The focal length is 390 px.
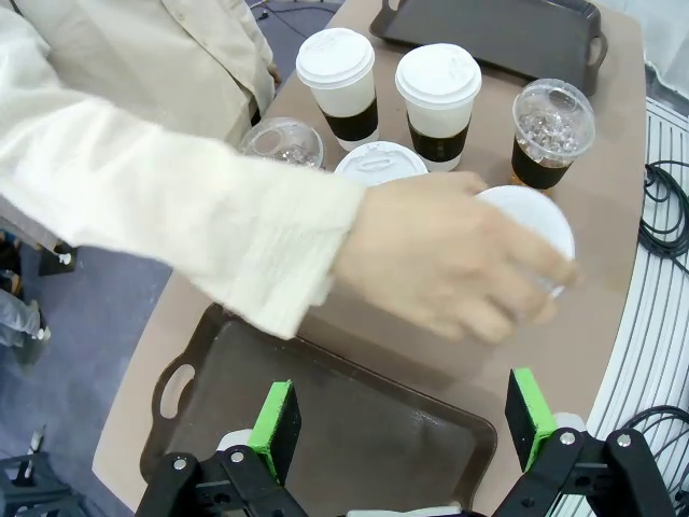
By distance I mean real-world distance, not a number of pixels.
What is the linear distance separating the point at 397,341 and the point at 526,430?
14.05 inches

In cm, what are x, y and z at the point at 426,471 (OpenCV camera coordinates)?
(9.5, 23.8, 39.9)

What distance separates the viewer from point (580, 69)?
1.677 feet

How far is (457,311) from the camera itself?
25.0 centimetres

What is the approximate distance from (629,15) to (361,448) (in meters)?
0.946

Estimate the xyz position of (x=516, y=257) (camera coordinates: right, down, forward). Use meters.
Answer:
(0.110, -0.004, 0.234)

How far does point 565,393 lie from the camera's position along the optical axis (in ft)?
1.295

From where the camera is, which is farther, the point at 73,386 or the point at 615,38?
the point at 73,386

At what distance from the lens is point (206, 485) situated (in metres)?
0.088

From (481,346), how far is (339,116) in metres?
0.325

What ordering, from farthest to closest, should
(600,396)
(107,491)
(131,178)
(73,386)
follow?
(73,386)
(107,491)
(600,396)
(131,178)

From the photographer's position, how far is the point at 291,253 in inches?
9.40

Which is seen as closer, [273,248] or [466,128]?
[273,248]

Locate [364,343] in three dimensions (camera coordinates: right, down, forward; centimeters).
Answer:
(2.4, 9.4, 46.1)

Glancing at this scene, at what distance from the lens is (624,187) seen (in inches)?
17.64

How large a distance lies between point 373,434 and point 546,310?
26.2 cm

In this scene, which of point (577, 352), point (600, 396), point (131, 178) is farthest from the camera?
point (600, 396)

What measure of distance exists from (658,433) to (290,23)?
2345mm

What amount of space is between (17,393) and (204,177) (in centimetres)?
233.0

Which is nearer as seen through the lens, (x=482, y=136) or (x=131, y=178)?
(x=131, y=178)

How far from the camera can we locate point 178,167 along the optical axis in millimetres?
231

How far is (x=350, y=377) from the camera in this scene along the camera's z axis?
449mm

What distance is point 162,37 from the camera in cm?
41.0
